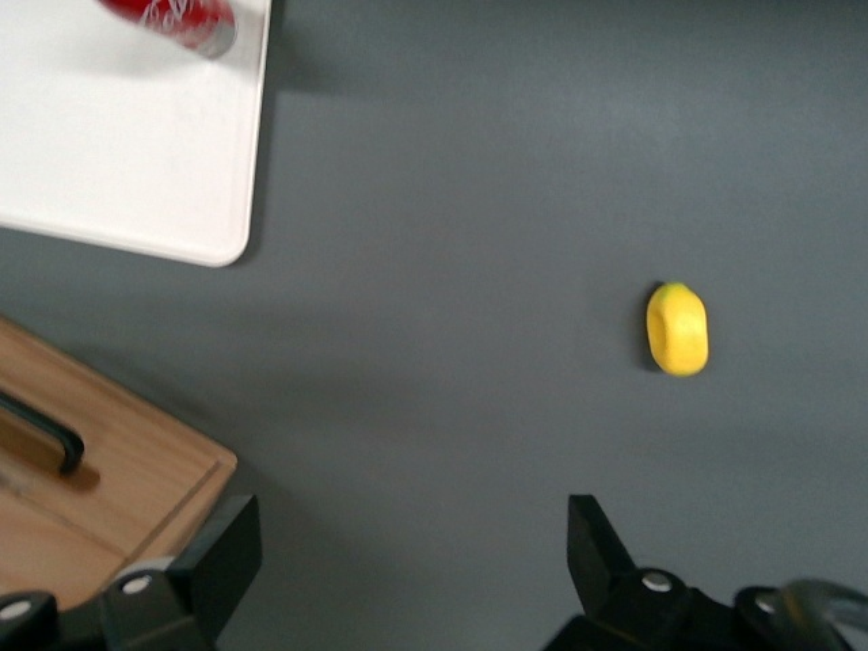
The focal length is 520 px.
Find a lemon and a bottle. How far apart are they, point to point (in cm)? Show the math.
Lemon: pixel (676, 322), depth ≈ 44.5 cm
Bottle: pixel (200, 26), depth ≈ 39.0 cm
Difference across the image ≈ 44.3 cm
Depth difference = 44.5 - 39.0 = 5.5 cm
Straight-line distance = √(difference across the image² + depth difference²) = √(44.3² + 5.5²) = 44.6 cm
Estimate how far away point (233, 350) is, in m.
0.513
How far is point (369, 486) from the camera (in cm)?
54.9
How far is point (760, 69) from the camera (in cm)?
43.5
